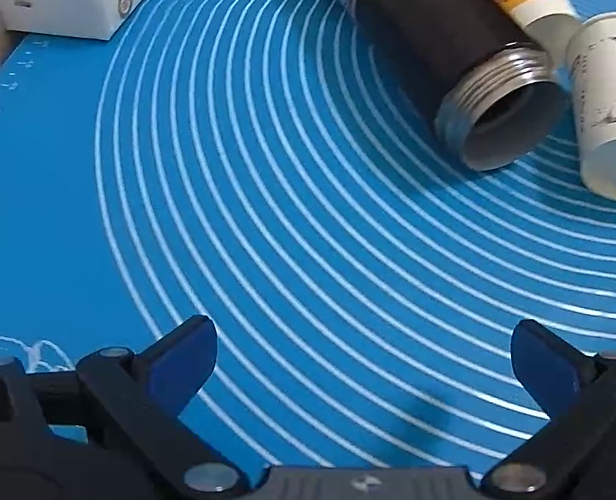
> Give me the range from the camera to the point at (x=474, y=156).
Around 21.7 centimetres.
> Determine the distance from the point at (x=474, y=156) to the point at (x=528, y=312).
Around 7.2 centimetres.
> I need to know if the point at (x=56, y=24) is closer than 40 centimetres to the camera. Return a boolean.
True
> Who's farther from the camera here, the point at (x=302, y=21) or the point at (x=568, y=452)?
The point at (x=302, y=21).
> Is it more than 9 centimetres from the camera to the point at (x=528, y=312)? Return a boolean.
True
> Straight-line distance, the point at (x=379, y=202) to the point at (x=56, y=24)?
Around 22.2 centimetres.
